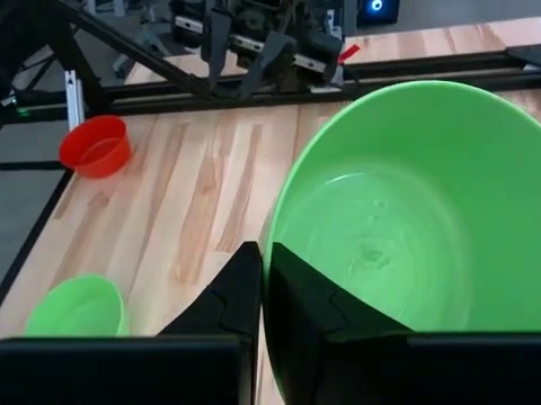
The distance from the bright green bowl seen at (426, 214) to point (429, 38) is 61 centimeters.
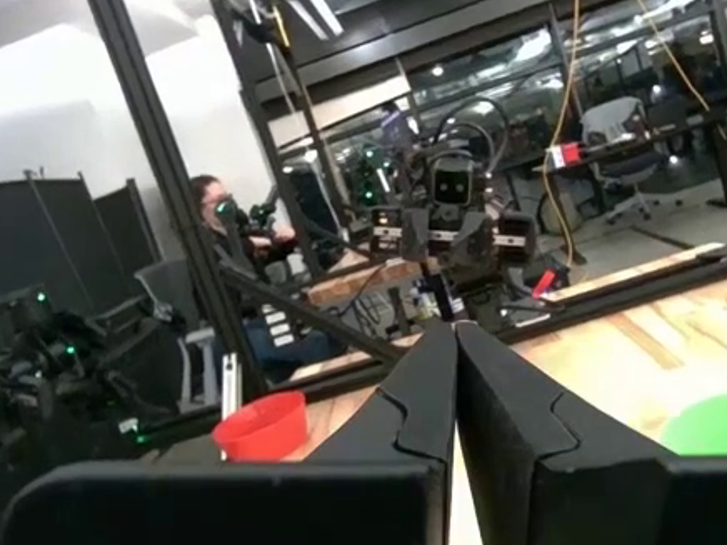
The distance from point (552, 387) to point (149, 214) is 361 centimeters.
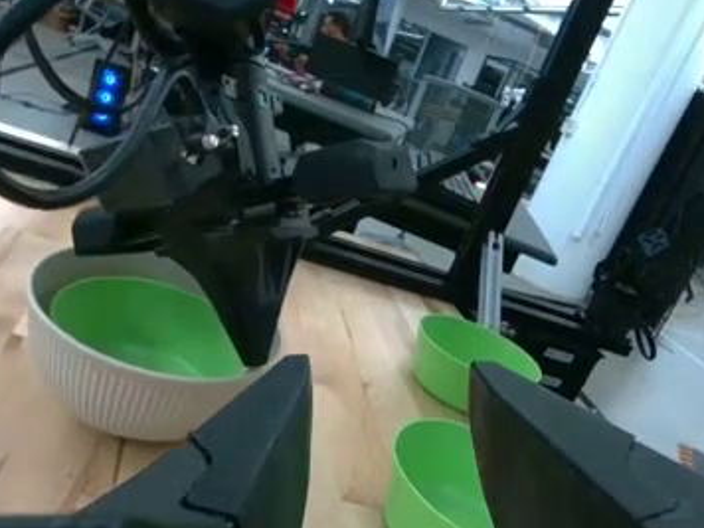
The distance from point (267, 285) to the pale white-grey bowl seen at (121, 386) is 9 centimeters.
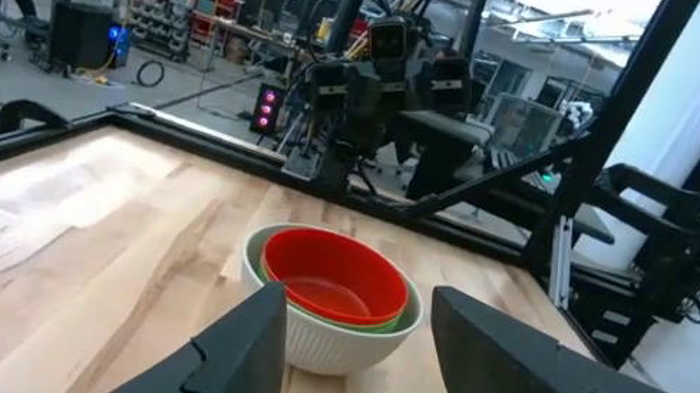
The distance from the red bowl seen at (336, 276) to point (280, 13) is 414 centimeters.
